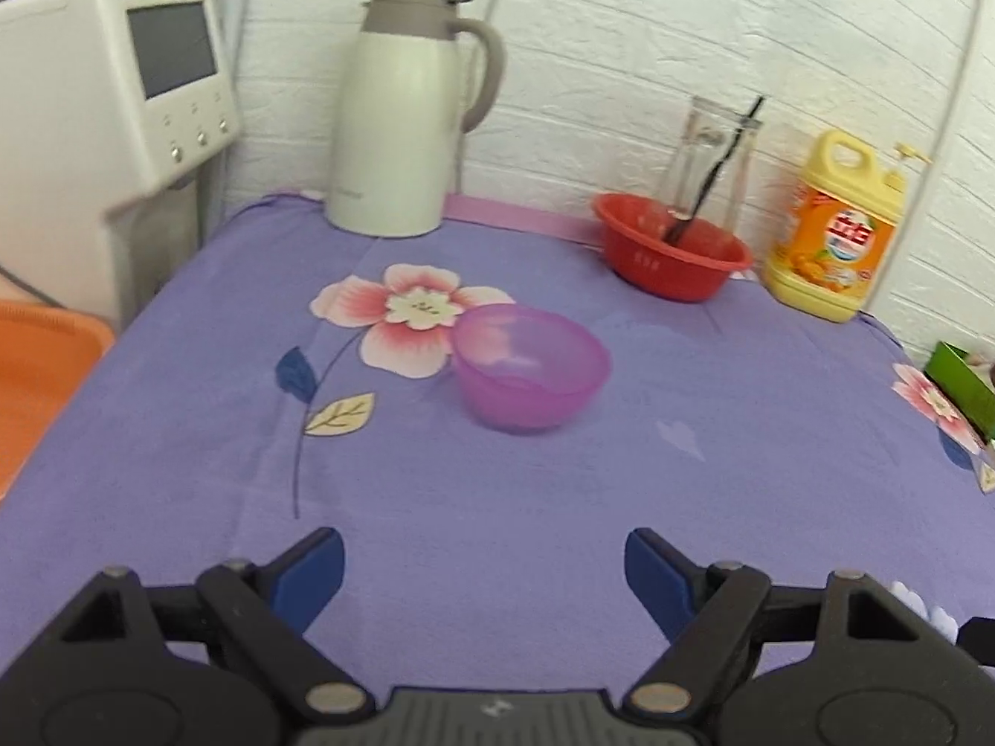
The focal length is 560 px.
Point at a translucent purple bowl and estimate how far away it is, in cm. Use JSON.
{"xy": [531, 367], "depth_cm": 39.2}
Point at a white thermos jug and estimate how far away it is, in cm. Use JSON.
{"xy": [403, 117], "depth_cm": 46.9}
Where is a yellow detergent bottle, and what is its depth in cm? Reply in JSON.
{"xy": [836, 228], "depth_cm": 56.5}
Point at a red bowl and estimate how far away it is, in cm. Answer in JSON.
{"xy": [669, 255], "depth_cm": 50.3}
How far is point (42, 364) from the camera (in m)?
0.46
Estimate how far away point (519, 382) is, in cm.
38.8
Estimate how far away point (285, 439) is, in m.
0.30
